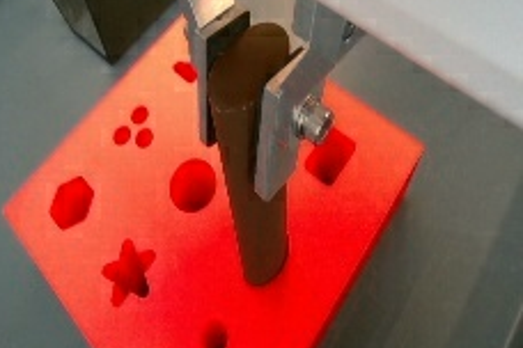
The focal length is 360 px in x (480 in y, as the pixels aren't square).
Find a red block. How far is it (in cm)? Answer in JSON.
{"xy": [150, 278], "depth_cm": 24.1}
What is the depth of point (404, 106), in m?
0.324
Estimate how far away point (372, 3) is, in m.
0.067
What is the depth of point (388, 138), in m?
0.255
